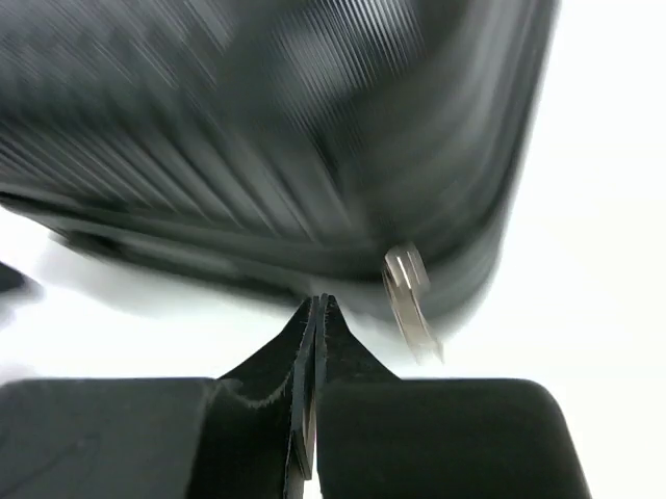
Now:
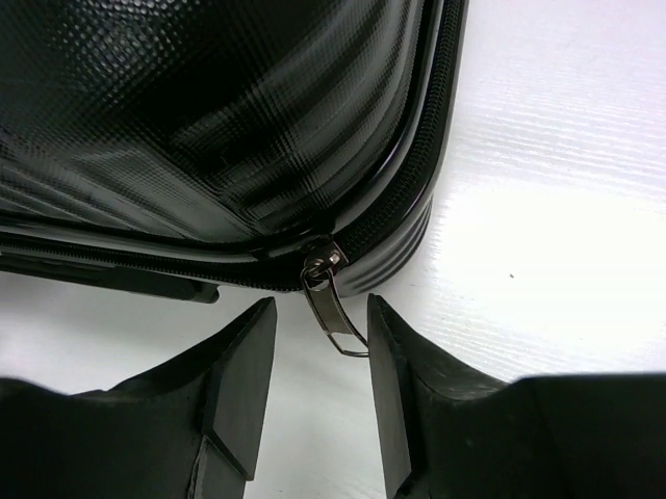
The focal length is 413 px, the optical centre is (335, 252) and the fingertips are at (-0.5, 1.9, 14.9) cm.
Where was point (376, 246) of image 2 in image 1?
[446, 258]
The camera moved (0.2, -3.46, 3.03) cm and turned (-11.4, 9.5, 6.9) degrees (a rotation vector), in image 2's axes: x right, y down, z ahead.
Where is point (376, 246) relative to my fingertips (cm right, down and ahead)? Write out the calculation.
Same point in image 1: (446, 258)
Lens distortion: small
With the camera's turn undone = (446, 258) rotated by (11.4, -9.5, -6.9) degrees = (371, 167)
Parallax in y = 167 - 246 = -79 px
Pixels from centre = 167 - 252 = -85 px
Depth = (focal length × move down - pixels from centre × move ahead) / parallax = (413 × (-3.46) - (-85) × 3.03) / (-79) = (-1428.98 - (-257.55)) / (-79) = -1171.43 / (-79) = 14.8 cm
Right of the camera = (x - centre x) × depth / focal length = (376 - 335) × 14.8 / 413 = 1.5 cm
Down from the camera = (y - centre y) × depth / focal length = (246 - 252) × 14.8 / 413 = -0.2 cm
Offset = (right, down, depth) - fingertips = (1.5, -0.2, 14.8) - (-0.5, 1.9, 14.9) = (2.0, -2.1, -0.1) cm
Between the fingers? no
